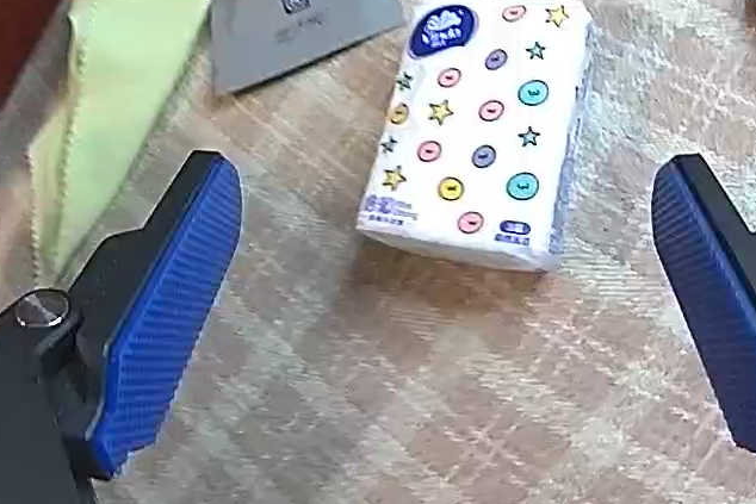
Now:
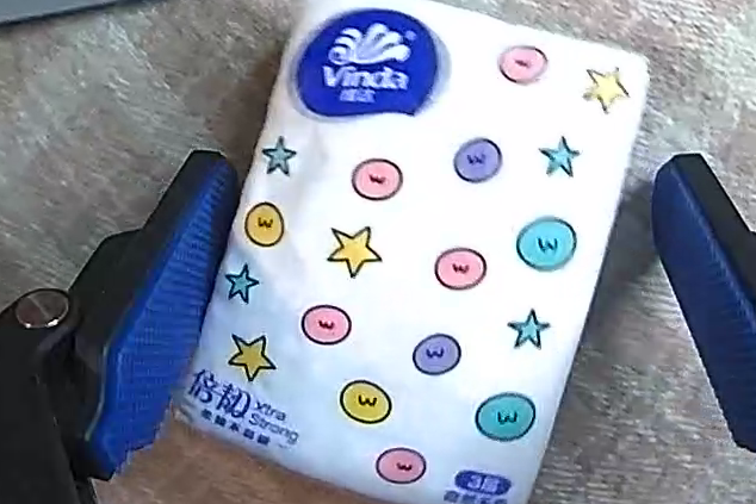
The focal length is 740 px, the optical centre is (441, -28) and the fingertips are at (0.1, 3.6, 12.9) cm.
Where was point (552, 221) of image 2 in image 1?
[535, 81]
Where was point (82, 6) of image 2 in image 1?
[300, 65]
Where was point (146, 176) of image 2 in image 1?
[347, 144]
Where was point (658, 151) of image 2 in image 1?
[626, 64]
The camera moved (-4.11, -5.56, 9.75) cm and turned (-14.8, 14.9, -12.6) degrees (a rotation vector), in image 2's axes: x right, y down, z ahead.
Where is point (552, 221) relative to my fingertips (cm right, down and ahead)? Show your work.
Same point in image 1: (535, 81)
Lens distortion: small
Corrected for the turn = (535, 81) rotated by (14.8, -14.9, 12.6) degrees = (337, -114)
Disparity in y = -114 - 221 = -335 px
Pixels from centre = -114 - (-28) = -86 px
Depth = (focal length · move down - pixels from centre · move ahead) / disparity = (740 · (-5.56) - (-86) · 9.75) / (-335) = (-4114.4 - (-838.5)) / (-335) = -3275.9 / (-335) = 9.8 cm
Right of the camera = (x - centre x) · depth / focal length = (552 - 441) · 9.8 / 740 = 1.5 cm
Down from the camera = (y - centre y) · depth / focal length = (221 - (-28)) · 9.8 / 740 = 3.3 cm
Offset = (right, down, depth) - fingertips = (1.5, 3.3, 9.8) - (0.1, 3.6, 12.9) = (1.4, -0.3, -3.1) cm
Between the fingers? maybe
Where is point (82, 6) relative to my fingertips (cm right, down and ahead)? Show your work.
Same point in image 1: (300, 65)
Lens distortion: large, but it mostly cancels out here
Corrected for the turn = (300, 65) rotated by (14.8, -14.9, 12.6) degrees = (87, -186)
Disparity in y = -186 - 6 = -192 px
Pixels from centre = -186 - (-28) = -158 px
Depth = (focal length · move down - pixels from centre · move ahead) / disparity = (740 · (-5.56) - (-158) · 9.75) / (-192) = (-4114.4 - (-1540.5)) / (-192) = -2573.9 / (-192) = 13.4 cm
Right of the camera ≈ -7.1 cm
Down from the camera ≈ 0.7 cm
Offset = (right, down, depth) - fingertips = (-7.1, 0.7, 13.4) - (0.1, 3.6, 12.9) = (-7.2, -2.9, 0.5) cm
Between the fingers? no
